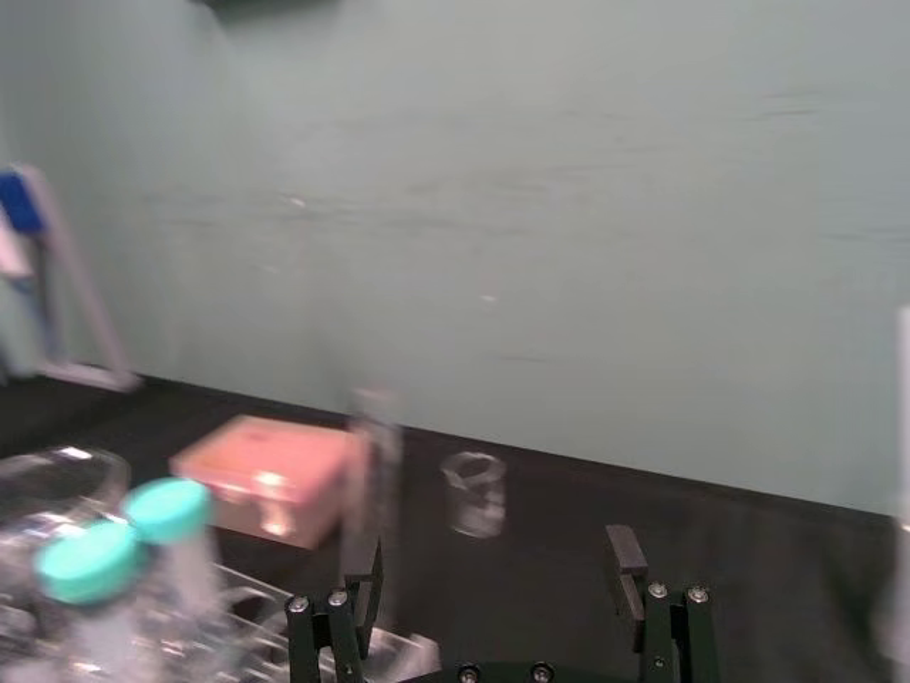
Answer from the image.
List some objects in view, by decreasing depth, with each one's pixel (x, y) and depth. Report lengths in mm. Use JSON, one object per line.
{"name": "white and blue stand", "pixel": [34, 234], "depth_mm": 654}
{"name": "clear glass beaker", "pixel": [475, 481], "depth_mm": 400}
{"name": "pink box", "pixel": [283, 481], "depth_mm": 398}
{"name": "tube with teal cap", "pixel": [172, 517], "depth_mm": 255}
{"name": "tube with teal cap", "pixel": [90, 578], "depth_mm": 224}

